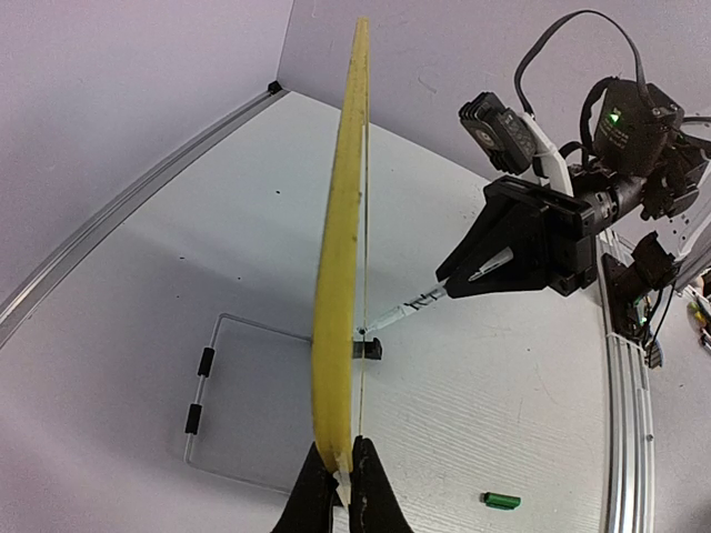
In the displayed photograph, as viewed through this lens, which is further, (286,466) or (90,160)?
(90,160)

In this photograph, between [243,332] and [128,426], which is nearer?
[128,426]

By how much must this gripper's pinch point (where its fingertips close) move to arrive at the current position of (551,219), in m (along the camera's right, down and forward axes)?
(0.140, -0.080, 0.138)

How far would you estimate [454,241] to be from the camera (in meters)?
0.546

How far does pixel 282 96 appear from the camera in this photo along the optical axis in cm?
70.6

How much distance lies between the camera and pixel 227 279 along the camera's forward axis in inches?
15.86

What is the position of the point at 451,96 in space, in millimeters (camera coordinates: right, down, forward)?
(198, -308, 647)

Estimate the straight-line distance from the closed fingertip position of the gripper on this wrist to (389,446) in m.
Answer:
0.270

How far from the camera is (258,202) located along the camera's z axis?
0.491 m

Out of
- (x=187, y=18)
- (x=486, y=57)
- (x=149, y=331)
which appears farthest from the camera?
(x=486, y=57)

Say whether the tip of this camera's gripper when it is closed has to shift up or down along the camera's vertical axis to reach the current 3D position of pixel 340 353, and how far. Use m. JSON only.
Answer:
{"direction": "up", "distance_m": 0.038}

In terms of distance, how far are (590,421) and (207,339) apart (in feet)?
1.588

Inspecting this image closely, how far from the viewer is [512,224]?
0.237 metres

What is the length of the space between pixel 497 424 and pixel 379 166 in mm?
436

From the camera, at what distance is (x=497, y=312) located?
0.478 m

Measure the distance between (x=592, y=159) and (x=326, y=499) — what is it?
0.983 ft

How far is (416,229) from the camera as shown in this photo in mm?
540

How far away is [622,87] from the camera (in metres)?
0.207

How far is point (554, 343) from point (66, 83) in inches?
26.79

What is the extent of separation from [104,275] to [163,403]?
0.163 m

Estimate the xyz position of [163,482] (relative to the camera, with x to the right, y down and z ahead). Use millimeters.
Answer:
(-153, 187, 255)

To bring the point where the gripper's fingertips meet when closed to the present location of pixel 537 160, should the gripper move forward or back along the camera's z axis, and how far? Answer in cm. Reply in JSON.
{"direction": "forward", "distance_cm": 14.2}

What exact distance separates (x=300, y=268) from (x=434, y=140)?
43.9 cm

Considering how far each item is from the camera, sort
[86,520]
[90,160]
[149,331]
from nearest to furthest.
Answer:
[86,520] < [149,331] < [90,160]

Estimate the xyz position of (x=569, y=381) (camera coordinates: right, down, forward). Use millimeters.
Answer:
(302, 164, 433)

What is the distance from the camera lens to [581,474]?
1.137ft

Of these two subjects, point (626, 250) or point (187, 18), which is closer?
point (187, 18)
